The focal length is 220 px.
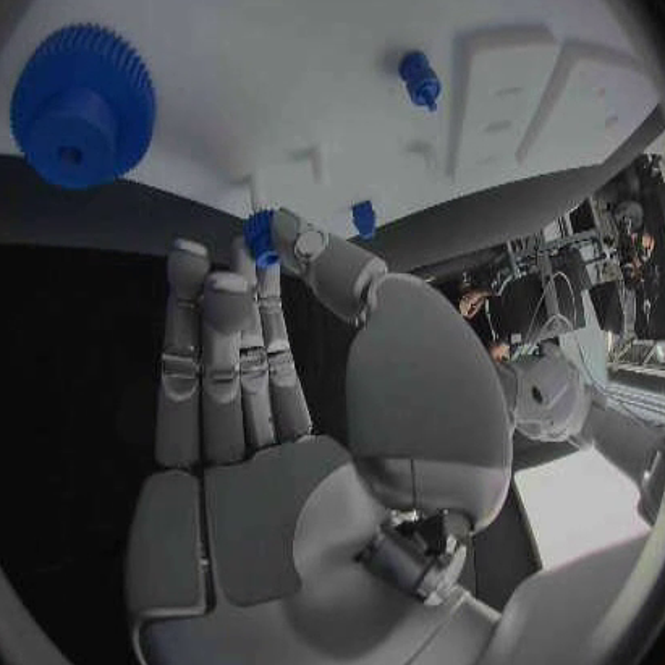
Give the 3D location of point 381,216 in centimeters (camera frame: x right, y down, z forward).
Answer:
(5.3, -9.8, 21.6)

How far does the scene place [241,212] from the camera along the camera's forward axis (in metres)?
0.148

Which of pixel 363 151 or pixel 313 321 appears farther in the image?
pixel 313 321

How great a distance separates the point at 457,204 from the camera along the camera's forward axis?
0.219 m

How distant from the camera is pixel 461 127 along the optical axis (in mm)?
91

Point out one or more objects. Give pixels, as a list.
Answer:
- small blue peg (419,80)
- blue gear (81,105)

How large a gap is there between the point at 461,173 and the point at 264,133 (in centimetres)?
16.4

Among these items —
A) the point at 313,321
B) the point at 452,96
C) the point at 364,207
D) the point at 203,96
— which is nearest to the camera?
the point at 203,96

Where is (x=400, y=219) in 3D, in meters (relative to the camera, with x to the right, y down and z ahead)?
(0.082, -0.106, 0.239)

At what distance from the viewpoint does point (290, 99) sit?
0.237 feet

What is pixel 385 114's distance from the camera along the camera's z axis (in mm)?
89

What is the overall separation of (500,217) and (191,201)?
0.423 meters

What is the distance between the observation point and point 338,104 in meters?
0.080

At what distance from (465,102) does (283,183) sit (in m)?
0.116

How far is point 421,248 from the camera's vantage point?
39.8cm

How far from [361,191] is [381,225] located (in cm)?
8.6

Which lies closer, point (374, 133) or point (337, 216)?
point (374, 133)

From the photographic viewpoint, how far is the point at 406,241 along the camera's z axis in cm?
33.7
